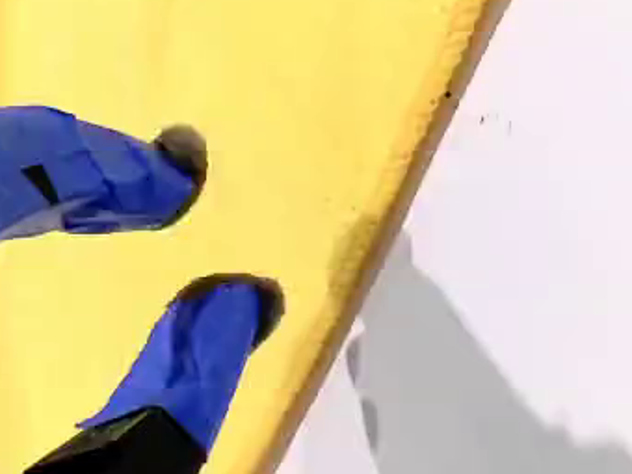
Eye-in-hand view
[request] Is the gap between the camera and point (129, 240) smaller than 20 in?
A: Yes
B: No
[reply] A
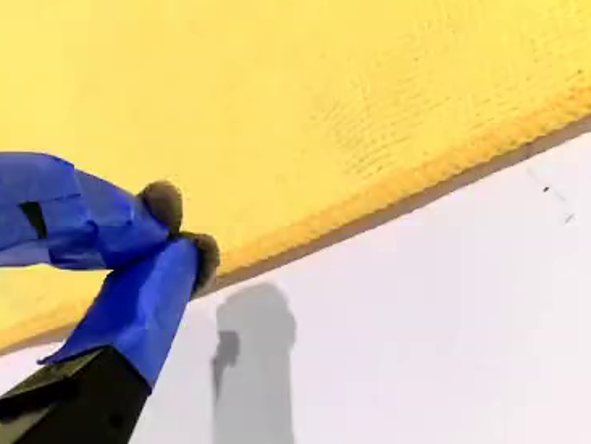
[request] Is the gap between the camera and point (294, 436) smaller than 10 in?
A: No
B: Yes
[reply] B
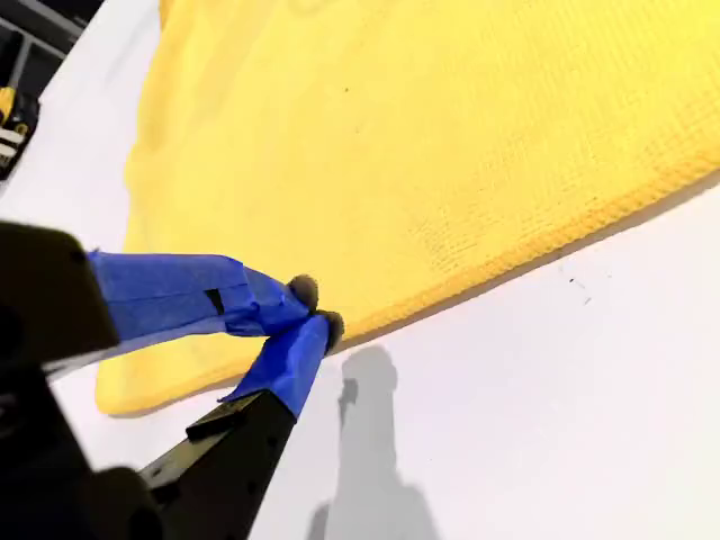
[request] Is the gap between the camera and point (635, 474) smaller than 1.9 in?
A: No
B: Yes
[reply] A
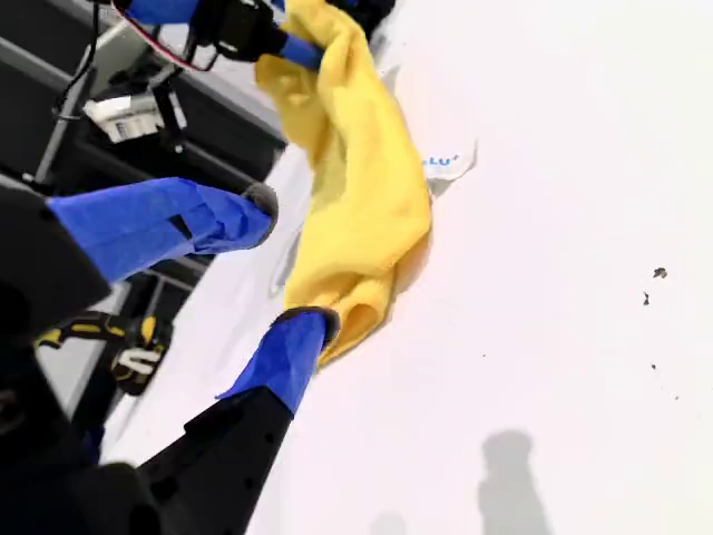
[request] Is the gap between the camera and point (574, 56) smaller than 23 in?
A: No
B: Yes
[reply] B
